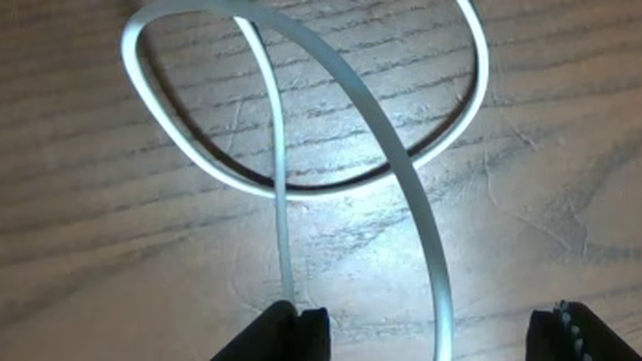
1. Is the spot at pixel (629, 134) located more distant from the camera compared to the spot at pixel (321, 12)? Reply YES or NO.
YES
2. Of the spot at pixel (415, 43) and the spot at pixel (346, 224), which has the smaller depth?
The spot at pixel (415, 43) is closest.
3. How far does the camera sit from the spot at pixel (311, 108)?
Looks like 16.9 centimeters.
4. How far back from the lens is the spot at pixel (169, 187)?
Estimated at 18.0 centimeters.
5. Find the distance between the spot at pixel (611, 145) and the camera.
It's roughly 18.1 centimeters from the lens.
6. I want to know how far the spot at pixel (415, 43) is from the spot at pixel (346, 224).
They're about 6.1 centimeters apart.
